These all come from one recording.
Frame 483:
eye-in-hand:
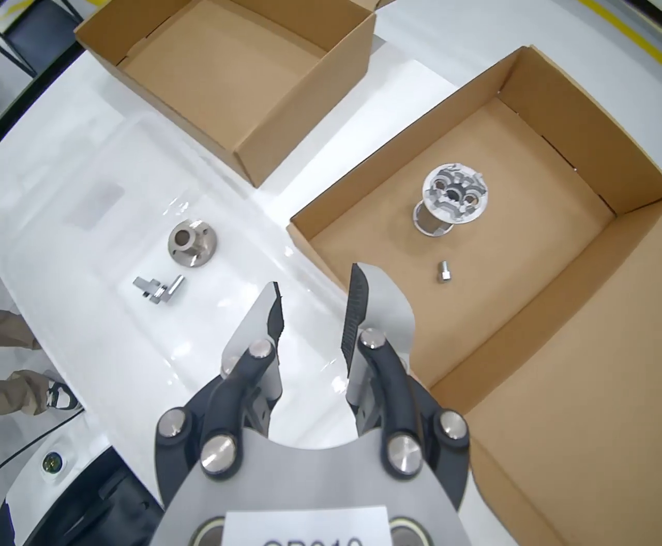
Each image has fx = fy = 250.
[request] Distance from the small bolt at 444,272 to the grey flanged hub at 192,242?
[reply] 10.8 inches
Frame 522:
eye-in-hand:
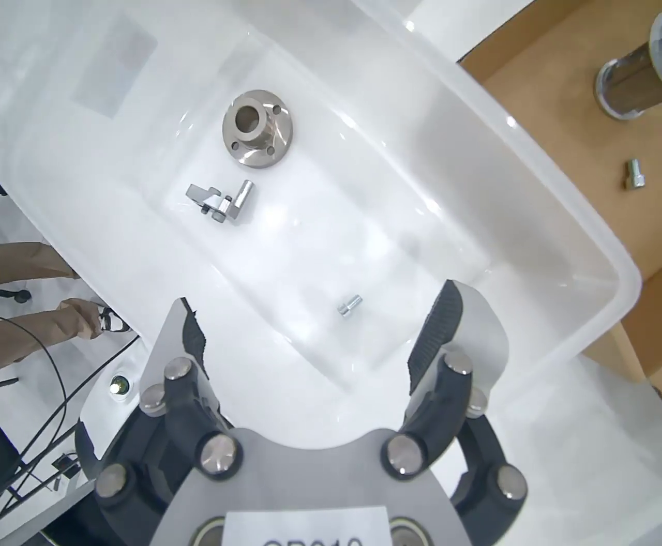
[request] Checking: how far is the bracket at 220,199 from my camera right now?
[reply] 7.9 inches
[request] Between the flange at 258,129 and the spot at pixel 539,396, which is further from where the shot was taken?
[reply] the spot at pixel 539,396
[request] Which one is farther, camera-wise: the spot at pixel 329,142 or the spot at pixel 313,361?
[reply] the spot at pixel 313,361
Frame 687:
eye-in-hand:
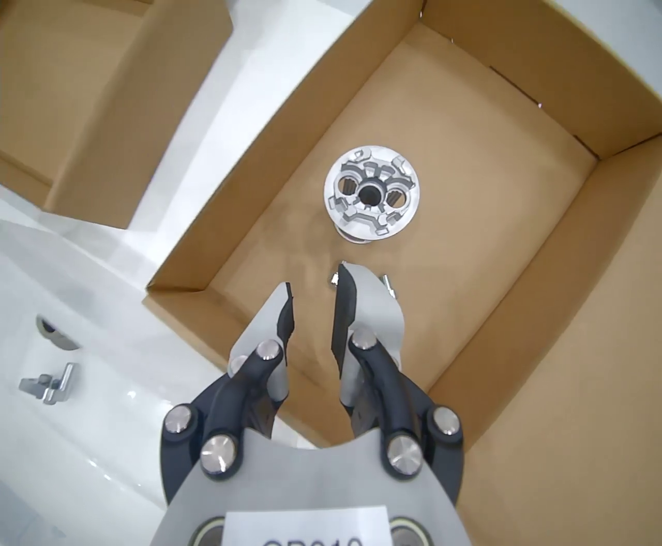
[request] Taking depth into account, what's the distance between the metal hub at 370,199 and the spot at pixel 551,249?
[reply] 6.5 inches
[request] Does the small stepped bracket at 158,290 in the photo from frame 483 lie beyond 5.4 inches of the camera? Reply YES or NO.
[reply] YES
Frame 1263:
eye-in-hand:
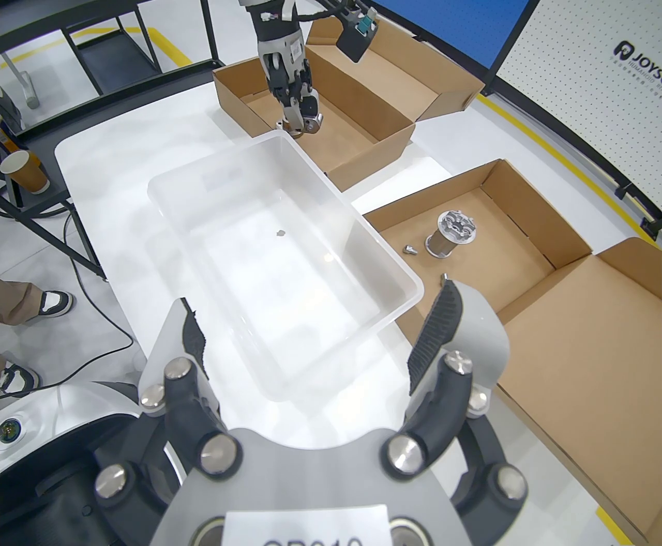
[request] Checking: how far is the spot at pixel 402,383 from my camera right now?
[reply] 12.7 inches
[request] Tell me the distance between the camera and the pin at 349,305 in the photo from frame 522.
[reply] 8.6 inches
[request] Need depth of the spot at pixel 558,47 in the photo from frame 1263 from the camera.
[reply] 43.0 inches
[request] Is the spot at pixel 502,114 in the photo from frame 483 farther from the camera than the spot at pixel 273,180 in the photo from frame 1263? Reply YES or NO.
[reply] NO
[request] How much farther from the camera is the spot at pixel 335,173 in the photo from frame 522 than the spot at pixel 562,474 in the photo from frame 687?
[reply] 3.1 inches
